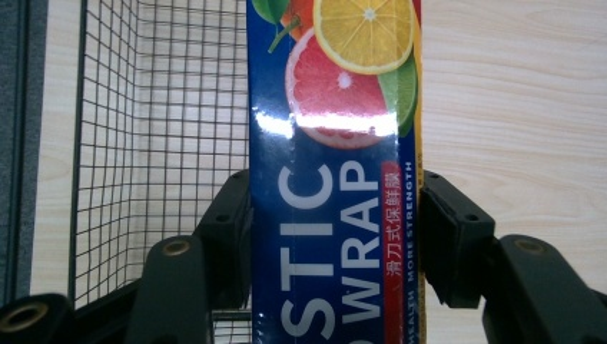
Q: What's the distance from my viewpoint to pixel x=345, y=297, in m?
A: I'd estimate 0.081 m.
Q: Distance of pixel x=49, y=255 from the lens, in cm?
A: 24.2 cm.
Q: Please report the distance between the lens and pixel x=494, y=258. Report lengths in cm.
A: Approximately 6.7 cm.
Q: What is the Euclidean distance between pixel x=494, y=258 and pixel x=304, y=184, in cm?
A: Close to 4.7 cm.
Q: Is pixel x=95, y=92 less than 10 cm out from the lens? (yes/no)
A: no
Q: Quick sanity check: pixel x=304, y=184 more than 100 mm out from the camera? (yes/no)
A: no
